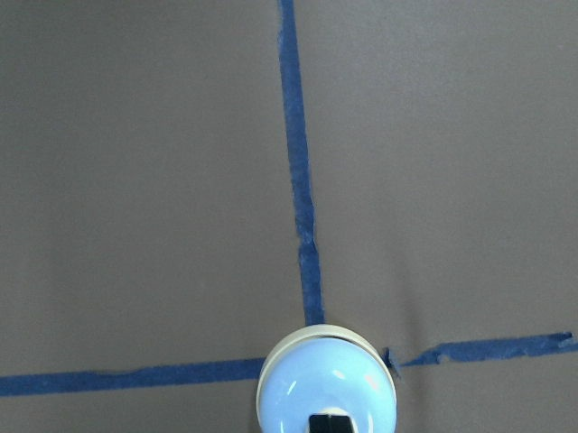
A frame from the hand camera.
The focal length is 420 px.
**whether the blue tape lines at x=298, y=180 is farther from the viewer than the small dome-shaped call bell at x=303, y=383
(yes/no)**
yes

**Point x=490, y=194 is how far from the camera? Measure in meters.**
0.208

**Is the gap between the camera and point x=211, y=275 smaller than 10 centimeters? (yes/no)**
no

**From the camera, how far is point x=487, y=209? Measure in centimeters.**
20.8

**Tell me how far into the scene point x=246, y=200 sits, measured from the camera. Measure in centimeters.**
20.9

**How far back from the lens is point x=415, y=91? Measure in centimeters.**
21.1

